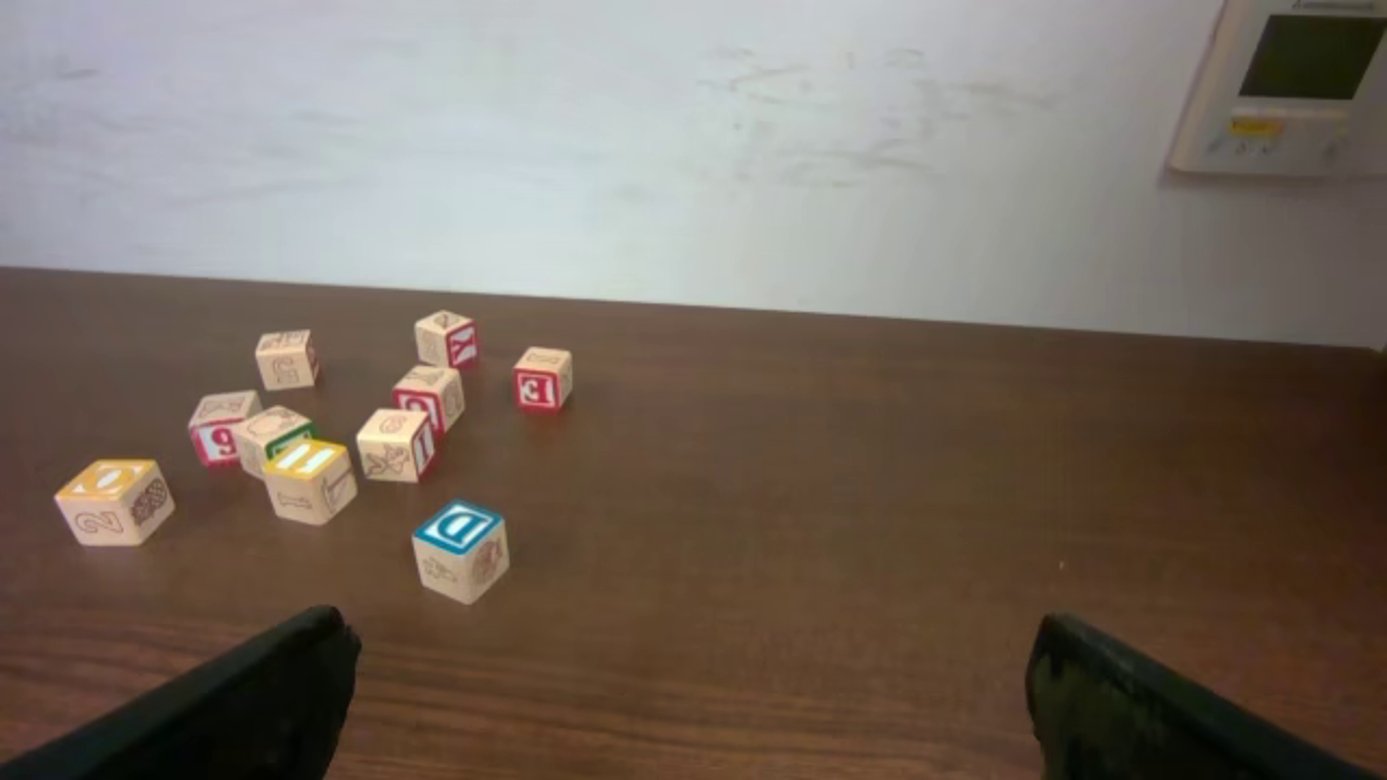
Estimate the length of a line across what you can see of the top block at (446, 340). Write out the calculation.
Actual size: about 4.3 cm
Endpoints: (417, 340), (477, 340)
Size in the image = 477 - 417 = 60 px
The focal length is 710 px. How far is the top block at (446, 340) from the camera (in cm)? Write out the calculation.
Depth = focal length * actual size / size in the image = 710 * 4.3 / 60 = 50.9 cm
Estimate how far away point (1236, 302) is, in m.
0.595
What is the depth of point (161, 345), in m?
0.527
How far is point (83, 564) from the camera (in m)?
0.331
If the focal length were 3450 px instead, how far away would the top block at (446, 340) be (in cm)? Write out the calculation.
Depth = focal length * actual size / size in the image = 3450 * 4.3 / 60 = 247.2 cm
